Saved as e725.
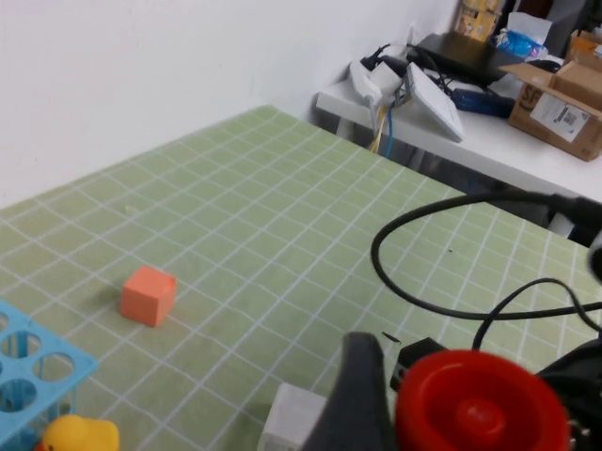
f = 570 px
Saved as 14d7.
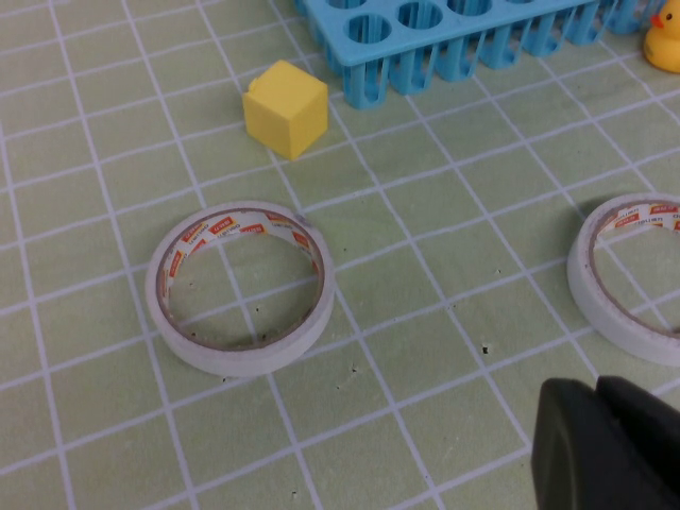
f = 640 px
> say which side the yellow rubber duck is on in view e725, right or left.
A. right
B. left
B
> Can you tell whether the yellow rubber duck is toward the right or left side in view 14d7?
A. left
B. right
B
